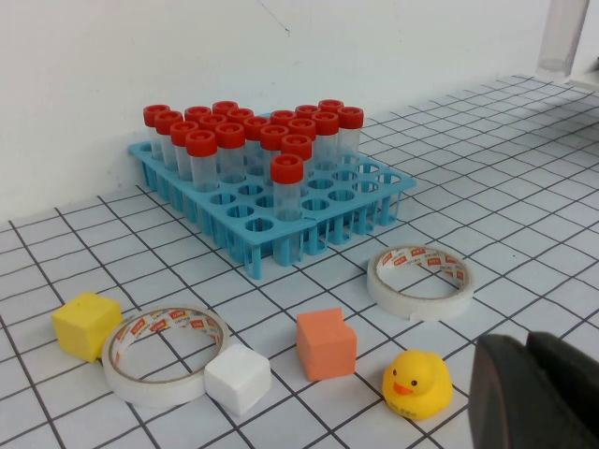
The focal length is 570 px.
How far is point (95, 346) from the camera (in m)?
0.430
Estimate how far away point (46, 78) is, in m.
0.599
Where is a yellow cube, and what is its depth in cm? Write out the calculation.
Pixel: (84, 322)
Opposite edges: (66, 352), (99, 296)
Size in the image = √((99 - 66)² + (352 - 296)²) = 65 px
Physical size ≈ 4.8 cm
Distance = focal length · physical size / size in the image = 570 · 4.8 / 65 = 42.1 cm
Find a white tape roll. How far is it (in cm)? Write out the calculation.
Pixel: (413, 308)
Opposite edges: (367, 282), (473, 282)
Size in the image = 473 - 367 = 106 px
Physical size ≈ 9.2 cm
Distance = focal length · physical size / size in the image = 570 · 9.2 / 106 = 49.5 cm
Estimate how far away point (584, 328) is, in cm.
47.4
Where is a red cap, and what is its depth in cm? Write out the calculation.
Pixel: (200, 142)
Opposite edges: (185, 143), (215, 143)
Size in the image = 215 - 185 = 30 px
Physical size ≈ 2.8 cm
Distance = focal length · physical size / size in the image = 570 · 2.8 / 30 = 53.2 cm
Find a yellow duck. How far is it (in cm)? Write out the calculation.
Pixel: (416, 381)
Opposite edges: (383, 384), (451, 384)
Size in the image = 451 - 383 = 68 px
Physical size ≈ 4.6 cm
Distance = focal length · physical size / size in the image = 570 · 4.6 / 68 = 38.6 cm
